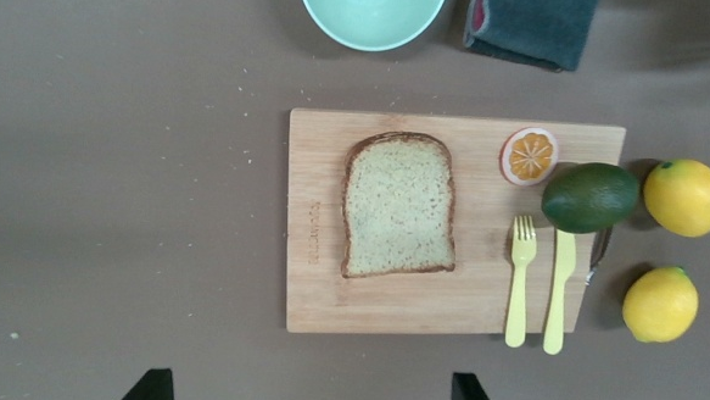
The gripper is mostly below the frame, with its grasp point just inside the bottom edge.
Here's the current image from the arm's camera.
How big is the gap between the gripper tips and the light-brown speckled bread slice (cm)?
Approximately 31.1 cm
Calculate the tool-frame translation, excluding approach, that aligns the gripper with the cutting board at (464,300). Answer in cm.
Right: 14.2 cm and down: 7.7 cm
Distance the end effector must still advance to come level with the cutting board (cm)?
Approximately 34.2 cm
